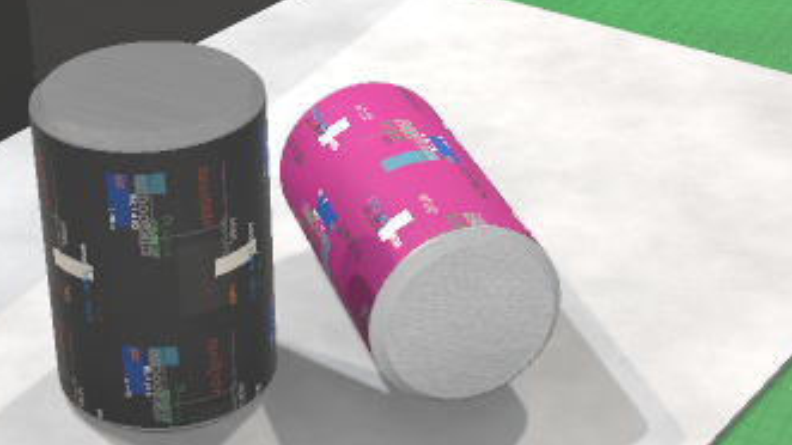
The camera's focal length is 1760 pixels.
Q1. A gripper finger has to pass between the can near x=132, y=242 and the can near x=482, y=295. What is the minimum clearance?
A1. Approx. 21mm

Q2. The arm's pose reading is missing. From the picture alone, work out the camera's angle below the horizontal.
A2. Approx. 30 degrees

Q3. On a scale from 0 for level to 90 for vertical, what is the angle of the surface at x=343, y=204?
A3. Approx. 54 degrees

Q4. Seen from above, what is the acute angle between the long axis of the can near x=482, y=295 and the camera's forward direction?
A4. Approx. 18 degrees

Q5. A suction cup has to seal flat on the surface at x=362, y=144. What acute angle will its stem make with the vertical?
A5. Approx. 24 degrees

